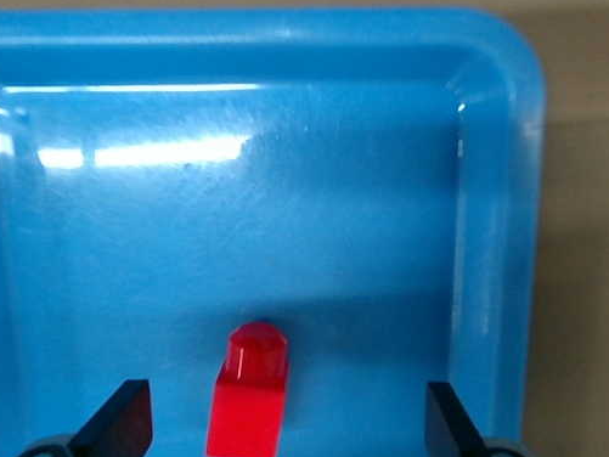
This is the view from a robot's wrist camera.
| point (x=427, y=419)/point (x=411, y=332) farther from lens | Point (x=411, y=332) |
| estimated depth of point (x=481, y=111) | 20 cm |
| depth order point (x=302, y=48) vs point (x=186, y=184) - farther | Point (x=186, y=184) |
